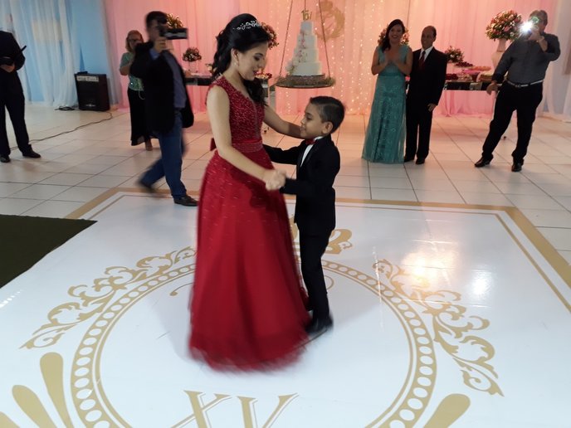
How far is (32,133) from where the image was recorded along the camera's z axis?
253 inches

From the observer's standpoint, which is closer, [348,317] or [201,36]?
[348,317]

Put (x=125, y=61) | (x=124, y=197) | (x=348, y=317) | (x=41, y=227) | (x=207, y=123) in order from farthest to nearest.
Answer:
(x=207, y=123)
(x=125, y=61)
(x=124, y=197)
(x=41, y=227)
(x=348, y=317)

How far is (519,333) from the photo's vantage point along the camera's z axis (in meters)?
2.22

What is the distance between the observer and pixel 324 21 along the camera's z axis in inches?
299

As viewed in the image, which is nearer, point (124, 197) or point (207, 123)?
point (124, 197)

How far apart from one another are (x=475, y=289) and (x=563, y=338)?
52 cm

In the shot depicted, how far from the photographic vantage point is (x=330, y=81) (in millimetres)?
3752

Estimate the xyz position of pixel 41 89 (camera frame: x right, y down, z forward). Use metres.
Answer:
(-4.82, -2.45, 8.98)

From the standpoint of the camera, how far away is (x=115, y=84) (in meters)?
8.59

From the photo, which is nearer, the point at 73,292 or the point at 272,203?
the point at 272,203

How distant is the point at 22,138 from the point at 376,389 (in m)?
4.82

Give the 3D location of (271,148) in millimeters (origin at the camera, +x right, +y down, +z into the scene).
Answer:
(-60, -287, 2006)

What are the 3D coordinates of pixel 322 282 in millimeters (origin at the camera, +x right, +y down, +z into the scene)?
(170, 315, 2094)

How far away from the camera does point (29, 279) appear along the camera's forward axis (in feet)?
8.72

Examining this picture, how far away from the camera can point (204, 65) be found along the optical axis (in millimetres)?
8055

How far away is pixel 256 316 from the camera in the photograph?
193 cm

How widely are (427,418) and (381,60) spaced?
4.02 m

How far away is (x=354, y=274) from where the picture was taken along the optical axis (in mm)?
2754

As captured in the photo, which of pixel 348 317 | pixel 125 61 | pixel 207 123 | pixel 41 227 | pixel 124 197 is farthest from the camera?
pixel 207 123

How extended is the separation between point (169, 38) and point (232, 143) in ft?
6.01

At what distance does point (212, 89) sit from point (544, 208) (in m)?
3.22

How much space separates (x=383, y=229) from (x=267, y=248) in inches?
67.5
